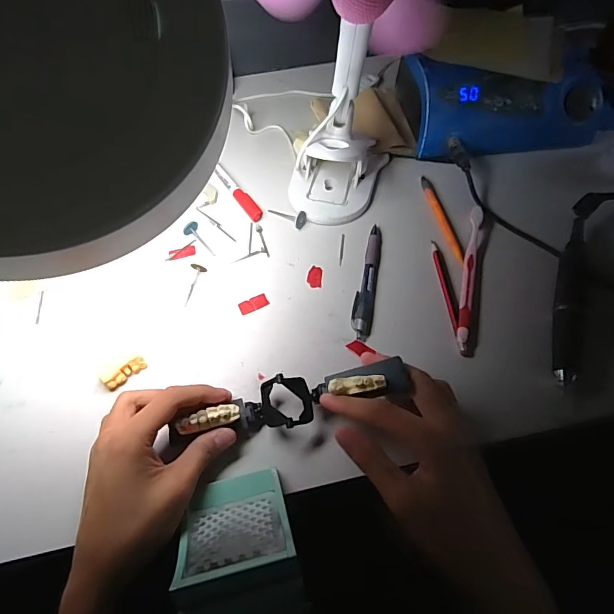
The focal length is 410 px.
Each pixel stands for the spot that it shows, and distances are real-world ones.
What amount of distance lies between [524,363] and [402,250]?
0.158 meters

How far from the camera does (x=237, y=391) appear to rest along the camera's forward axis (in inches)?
14.43

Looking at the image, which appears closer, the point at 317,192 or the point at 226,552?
the point at 226,552

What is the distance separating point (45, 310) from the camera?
15.62 inches

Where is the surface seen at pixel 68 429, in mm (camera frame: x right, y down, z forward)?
(-206, 106, 345)

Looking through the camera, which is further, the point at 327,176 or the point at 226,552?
the point at 327,176

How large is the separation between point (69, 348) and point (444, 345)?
1.172 ft

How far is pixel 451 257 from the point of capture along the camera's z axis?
1.457 ft

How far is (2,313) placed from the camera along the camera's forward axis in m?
0.396

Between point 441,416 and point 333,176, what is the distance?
11.87 inches

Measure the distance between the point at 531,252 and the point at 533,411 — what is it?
0.594 feet

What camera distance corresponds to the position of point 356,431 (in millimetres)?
309

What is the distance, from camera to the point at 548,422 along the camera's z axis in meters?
0.353

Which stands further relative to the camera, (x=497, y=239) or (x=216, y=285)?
(x=497, y=239)

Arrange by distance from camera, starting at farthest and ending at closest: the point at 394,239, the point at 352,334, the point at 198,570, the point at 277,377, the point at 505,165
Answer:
1. the point at 505,165
2. the point at 394,239
3. the point at 352,334
4. the point at 277,377
5. the point at 198,570

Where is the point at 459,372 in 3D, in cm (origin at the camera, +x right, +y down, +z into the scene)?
(13.5, 5.8, 38.3)

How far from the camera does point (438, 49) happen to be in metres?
0.483

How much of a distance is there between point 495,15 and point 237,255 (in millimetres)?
471

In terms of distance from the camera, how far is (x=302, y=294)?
1.381ft

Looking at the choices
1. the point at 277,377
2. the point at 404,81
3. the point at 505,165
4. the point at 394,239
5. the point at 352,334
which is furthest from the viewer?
the point at 404,81

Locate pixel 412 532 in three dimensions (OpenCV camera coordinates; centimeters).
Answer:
(6.7, 14.5, 28.0)

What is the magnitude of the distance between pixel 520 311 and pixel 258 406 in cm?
26.8

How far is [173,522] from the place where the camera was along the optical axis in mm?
285
